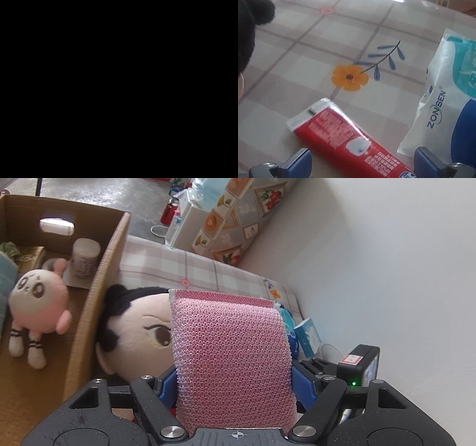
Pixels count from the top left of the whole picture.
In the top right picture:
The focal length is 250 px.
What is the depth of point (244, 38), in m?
0.16
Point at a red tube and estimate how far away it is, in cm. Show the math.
Pixel: (352, 150)
Opposite edges: (348, 177), (378, 143)
Size in the image = √((378 − 348)² + (177 − 143)²) = 45 px
Real size ≈ 3.0 cm
Depth = focal length × real size / size in the image = 250 × 3.0 / 45 = 16.7 cm
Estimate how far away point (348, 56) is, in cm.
25.3
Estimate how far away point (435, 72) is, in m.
0.19
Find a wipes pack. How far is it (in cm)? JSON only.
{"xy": [462, 107], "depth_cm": 16.1}
